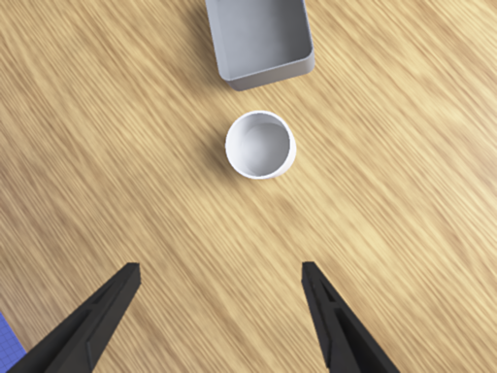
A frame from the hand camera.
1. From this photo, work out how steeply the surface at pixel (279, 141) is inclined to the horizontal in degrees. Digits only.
0
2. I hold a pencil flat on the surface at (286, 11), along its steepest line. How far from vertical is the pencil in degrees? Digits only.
90
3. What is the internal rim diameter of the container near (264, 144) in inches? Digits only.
2.8
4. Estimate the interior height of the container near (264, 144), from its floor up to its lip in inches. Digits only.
2.3
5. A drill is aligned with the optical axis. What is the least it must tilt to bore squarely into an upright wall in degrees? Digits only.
77
